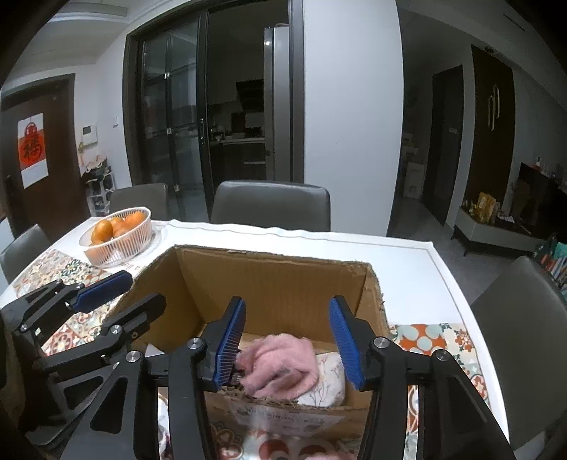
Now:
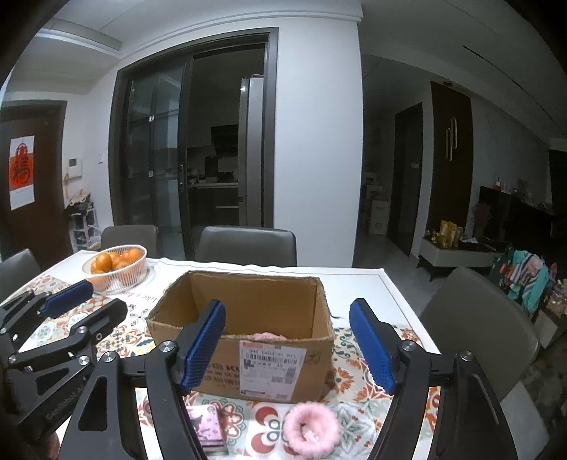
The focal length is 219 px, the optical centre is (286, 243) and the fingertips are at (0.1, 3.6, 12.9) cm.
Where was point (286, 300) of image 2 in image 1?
[316, 292]
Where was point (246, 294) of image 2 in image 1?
[256, 279]
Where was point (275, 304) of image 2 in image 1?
[299, 295]
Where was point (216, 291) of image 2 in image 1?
[211, 273]
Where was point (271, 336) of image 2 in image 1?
[292, 340]
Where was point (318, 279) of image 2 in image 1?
[368, 267]
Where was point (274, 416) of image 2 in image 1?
[283, 454]
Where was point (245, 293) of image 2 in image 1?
[252, 279]
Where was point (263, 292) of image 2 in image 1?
[281, 279]
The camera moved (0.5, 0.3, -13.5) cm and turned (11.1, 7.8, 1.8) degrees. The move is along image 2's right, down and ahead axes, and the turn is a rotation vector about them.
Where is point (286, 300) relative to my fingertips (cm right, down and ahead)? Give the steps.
Match in image 1: (316, 292)
Lens distortion: small
With the camera's turn undone = (316, 292) rotated by (-11.1, -7.8, -1.8) degrees = (289, 338)
Shift in y = 338 - 300 = 38 px
Pixels from centre = 338 - 243 = 95 px
Depth = (focal length * move down - pixels from centre * move ahead) / shift = (219 * 0.3 - 95 * (-13.5)) / 38 = (65.7 - (-1282.5)) / 38 = 1348.2 / 38 = 35.5 cm
Right of the camera ≈ -0.1 cm
Down from the camera ≈ 9.5 cm
From the fingertips = (right, down, depth) - fingertips = (-0.1, 9.5, 35.5) - (0.1, 3.6, 12.9) = (-0.2, 5.9, 22.6) cm
Between the fingers? no
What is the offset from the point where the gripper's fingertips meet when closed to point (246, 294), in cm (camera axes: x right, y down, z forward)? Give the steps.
Match in image 1: (256, 279)
Lens distortion: small
With the camera's turn undone = (256, 279) rotated by (-11.1, -7.8, -1.8) degrees = (224, 328)
Shift in y = 328 - 294 = 34 px
Pixels from centre = 328 - 243 = 85 px
Depth = (focal length * move down - pixels from centre * move ahead) / shift = (219 * 0.3 - 85 * (-13.5)) / 34 = (65.7 - (-1147.5)) / 34 = 1213.2 / 34 = 35.7 cm
Right of the camera ≈ -6.8 cm
Down from the camera ≈ 8.6 cm
From the fingertips = (right, down, depth) - fingertips = (-6.8, 8.6, 35.7) - (0.1, 3.6, 12.9) = (-6.9, 5.0, 22.8) cm
Between the fingers? no
